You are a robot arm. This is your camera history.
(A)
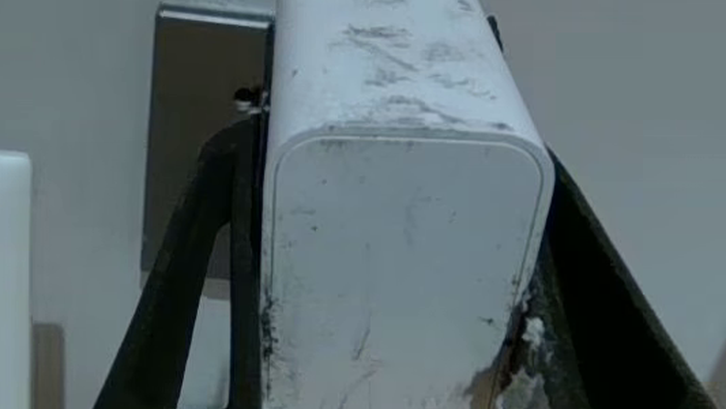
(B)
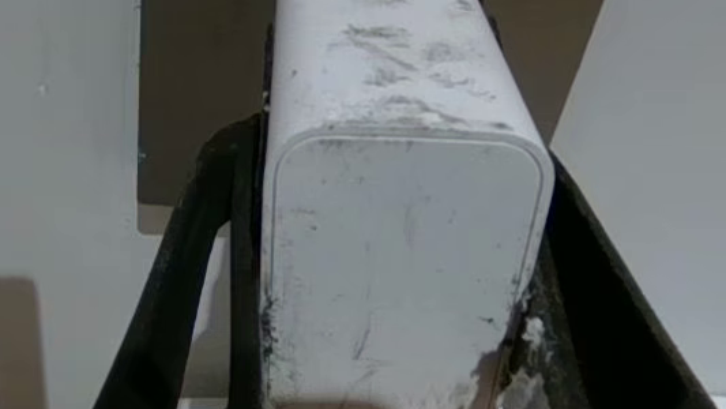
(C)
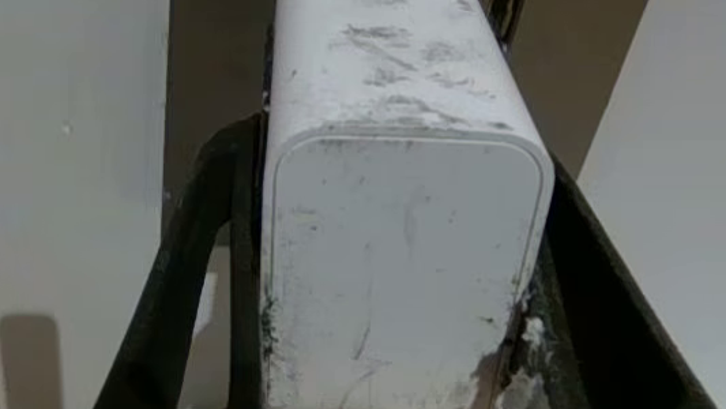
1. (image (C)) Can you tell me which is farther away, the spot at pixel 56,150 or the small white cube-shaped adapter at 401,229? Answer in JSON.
{"estimate": "spot at pixel 56,150"}
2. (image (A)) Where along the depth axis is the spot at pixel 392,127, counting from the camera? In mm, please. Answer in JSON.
{"estimate_mm": 86}
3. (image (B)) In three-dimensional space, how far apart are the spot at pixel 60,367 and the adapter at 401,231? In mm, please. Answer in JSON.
{"estimate_mm": 167}
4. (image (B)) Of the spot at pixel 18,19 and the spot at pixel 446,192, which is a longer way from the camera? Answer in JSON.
{"estimate": "spot at pixel 18,19"}
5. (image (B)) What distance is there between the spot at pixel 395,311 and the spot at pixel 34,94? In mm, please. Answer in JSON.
{"estimate_mm": 112}
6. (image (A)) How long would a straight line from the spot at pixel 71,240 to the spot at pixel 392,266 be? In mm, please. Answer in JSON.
{"estimate_mm": 206}
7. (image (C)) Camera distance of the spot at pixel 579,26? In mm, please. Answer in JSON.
{"estimate_mm": 164}
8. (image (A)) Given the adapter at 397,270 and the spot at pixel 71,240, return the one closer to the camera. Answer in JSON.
{"estimate": "adapter at 397,270"}
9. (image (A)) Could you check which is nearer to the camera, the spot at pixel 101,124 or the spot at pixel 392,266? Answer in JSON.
{"estimate": "spot at pixel 392,266"}
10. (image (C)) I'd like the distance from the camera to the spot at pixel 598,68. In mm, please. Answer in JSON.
{"estimate_mm": 171}
